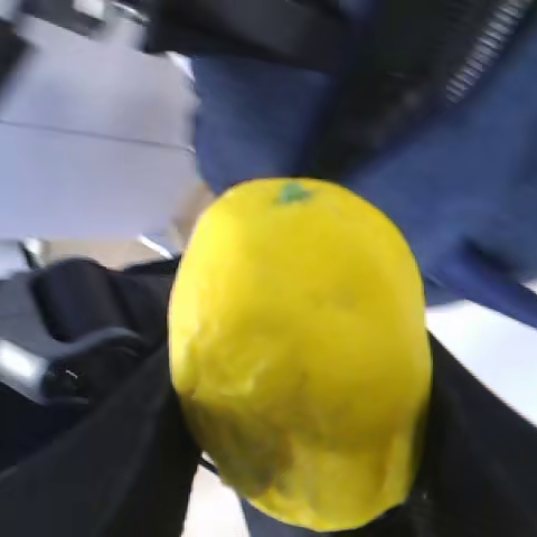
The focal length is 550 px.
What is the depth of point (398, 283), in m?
0.086
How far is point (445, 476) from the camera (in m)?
0.083
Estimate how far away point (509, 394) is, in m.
0.344
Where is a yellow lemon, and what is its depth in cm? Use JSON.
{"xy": [301, 368], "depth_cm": 8.1}
